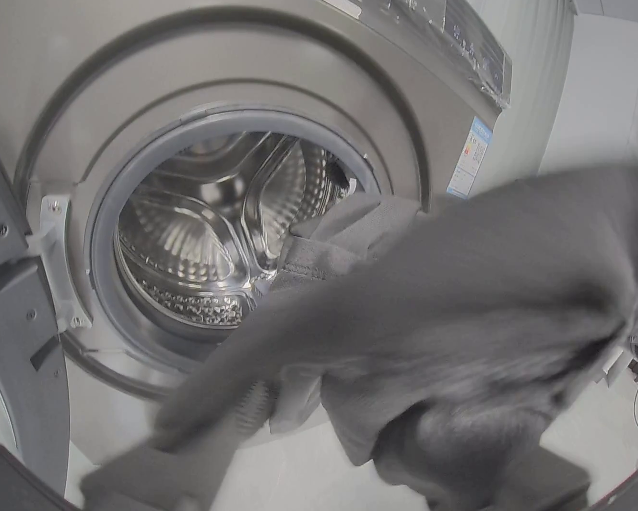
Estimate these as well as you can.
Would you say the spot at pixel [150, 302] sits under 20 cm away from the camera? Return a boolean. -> false
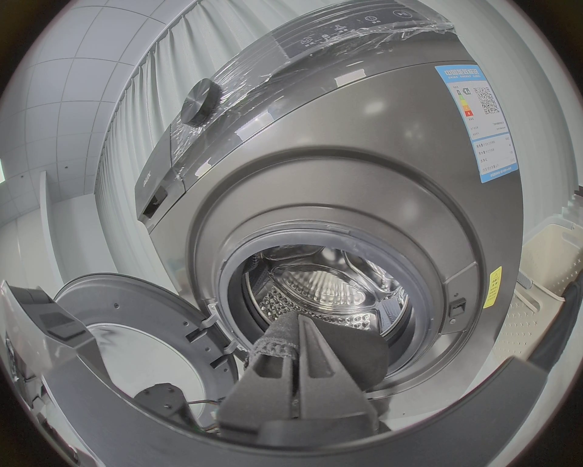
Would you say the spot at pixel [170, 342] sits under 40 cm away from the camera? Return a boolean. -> true
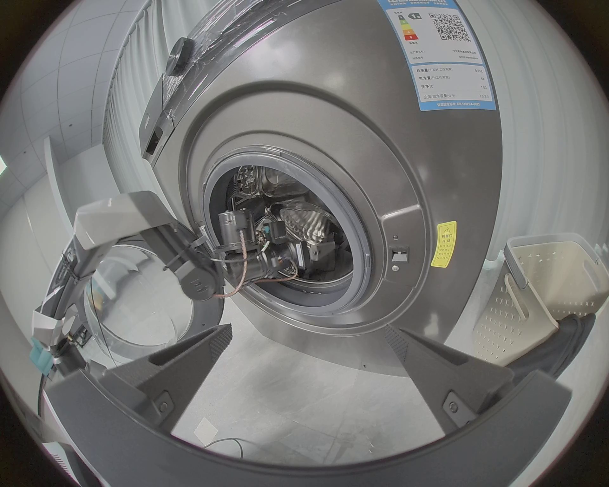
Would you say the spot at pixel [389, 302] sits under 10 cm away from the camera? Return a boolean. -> false
